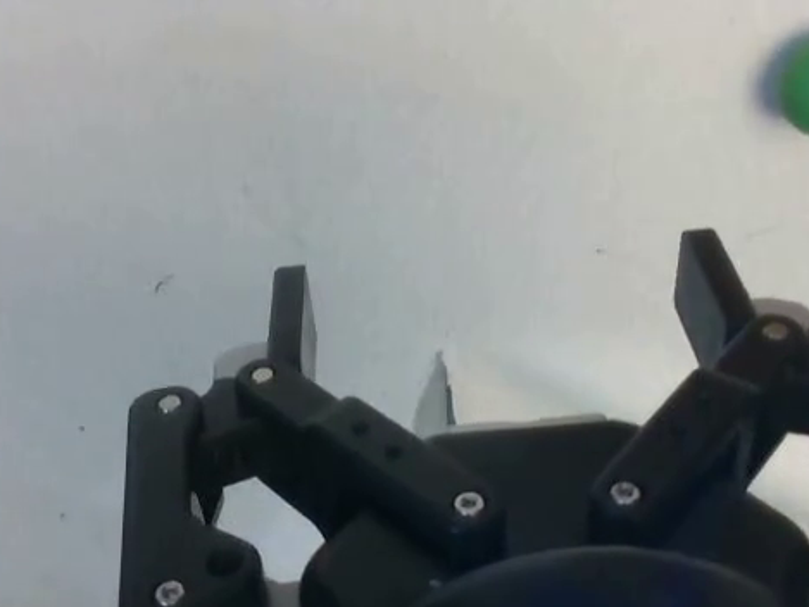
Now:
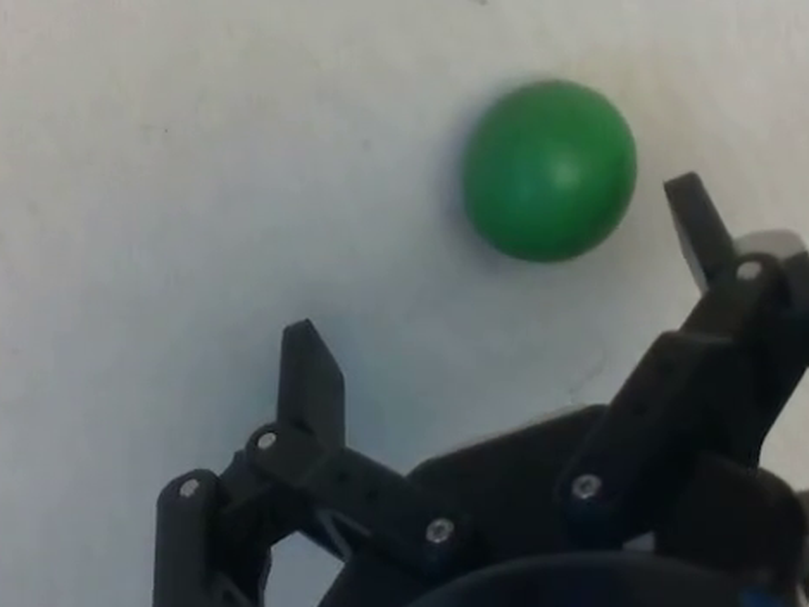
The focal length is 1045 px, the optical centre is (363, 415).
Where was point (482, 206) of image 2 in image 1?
[791, 84]
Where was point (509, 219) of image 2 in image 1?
[805, 99]
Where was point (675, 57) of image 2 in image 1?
out of view
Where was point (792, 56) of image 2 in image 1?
out of view
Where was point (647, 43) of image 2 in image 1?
out of view
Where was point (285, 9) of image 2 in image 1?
out of view
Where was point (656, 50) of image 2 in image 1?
out of view
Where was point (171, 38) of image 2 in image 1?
out of view
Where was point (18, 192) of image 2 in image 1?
out of view
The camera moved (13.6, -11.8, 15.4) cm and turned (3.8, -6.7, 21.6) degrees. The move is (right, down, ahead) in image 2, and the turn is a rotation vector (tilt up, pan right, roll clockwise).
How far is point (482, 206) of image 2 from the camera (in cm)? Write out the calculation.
In image 1: (791, 84)
Lens distortion: small
With the camera's turn undone = (791, 84) rotated by (-3.8, 6.7, -21.6) degrees = (779, -16)
Parallax in x = 779 − 482 = 297 px
Pixels from centre = 779 − 363 = 416 px
Depth = (focal length × move right − pixels from centre × move ahead) / parallax = (1045 × 13.6 − 416 × 15.4) / 297 = (14212 − 6406.4) / 297 = 7805.6 / 297 = 26.3 cm
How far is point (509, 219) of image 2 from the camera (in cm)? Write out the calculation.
In image 1: (805, 99)
Lens distortion: small
With the camera's turn undone = (805, 99) rotated by (-3.8, 6.7, -21.6) degrees = (799, -8)
Parallax in x = 799 − 509 = 290 px
Pixels from centre = 799 − 363 = 436 px
Depth = (focal length × move right − pixels from centre × move ahead) / parallax = (1045 × 13.6 − 436 × 15.4) / 290 = (14212 − 6714.4) / 290 = 7497.6 / 290 = 25.9 cm
